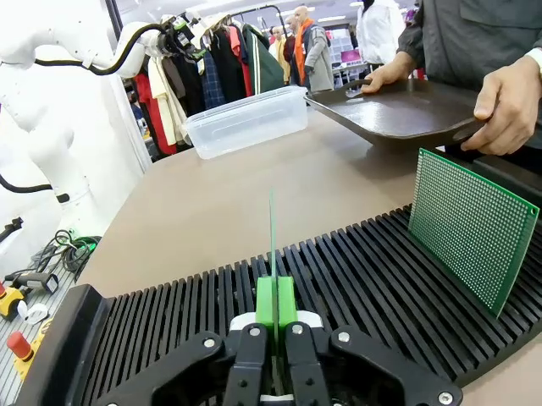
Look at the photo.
What's the distance between the standing PCB seen at (470,227) and the spot at pixel (55,355), in centimetres?

32.0 cm

In three-dimensional space, how far apart are the spot at pixel (527,189) and the spot at pixel (296,71), in centimetres?

357.0 cm

Of the two, the spot at pixel (527,189) and the standing PCB seen at (470,227), which one is farther back?

the spot at pixel (527,189)

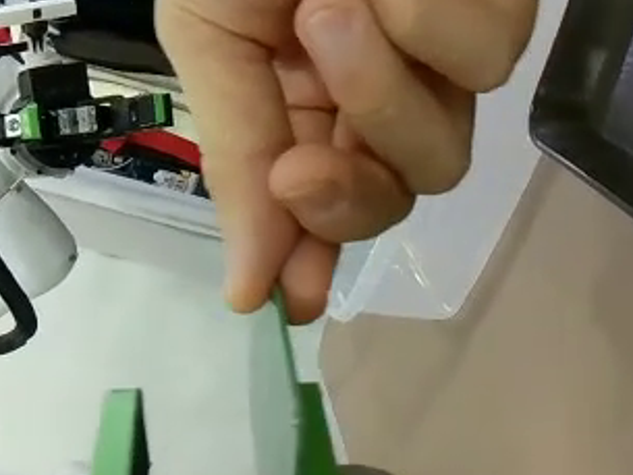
What's the distance between the spot at pixel (162,291) and the spot at pixel (243,94), in centimetres?

165.6 cm

In three-dimensional space, how far apart are the spot at pixel (441,459) and the spot at pixel (223,446), in centimetres?

152.6 cm

Of the two, the spot at pixel (243,94) and the spot at pixel (441,459), which one is farther back?

the spot at pixel (441,459)

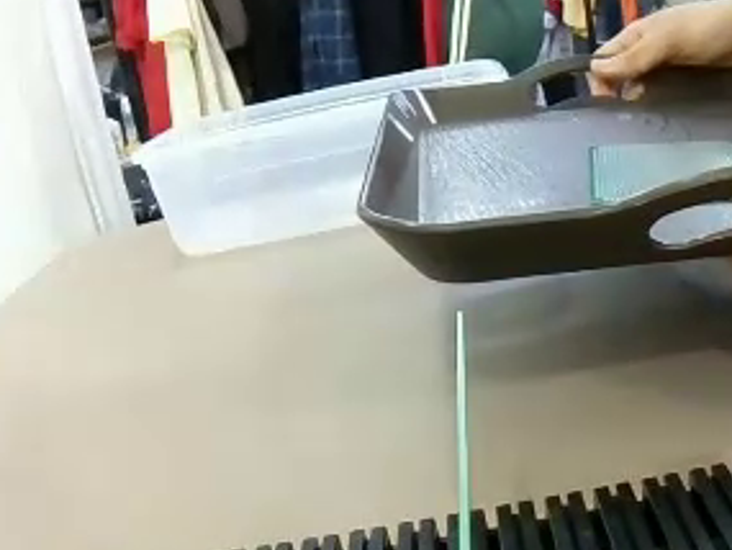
What's the distance between the spot at pixel (209,368) and the spot at pixel (319,530), in centimetres?

21.7 cm

In three-dimensional space, how far apart are the spot at pixel (16,165) and the spot at pixel (96,29), in centimetres?

64.6 cm

Of the two, the spot at pixel (96,29) and the spot at pixel (597,109), which one is farther back?

the spot at pixel (96,29)

